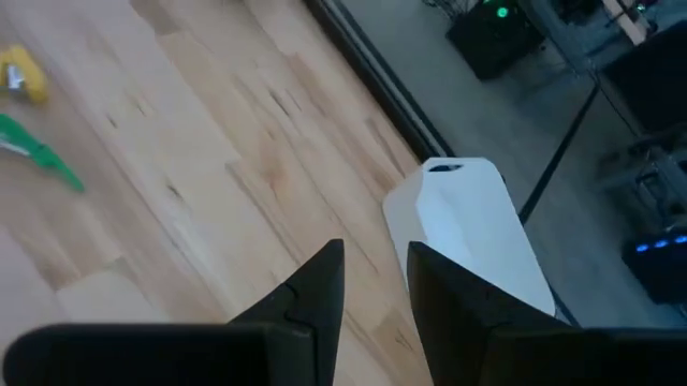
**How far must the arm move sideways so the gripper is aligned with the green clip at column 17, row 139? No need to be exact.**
237 millimeters left

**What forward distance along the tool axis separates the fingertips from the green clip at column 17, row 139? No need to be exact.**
about 143 millimeters

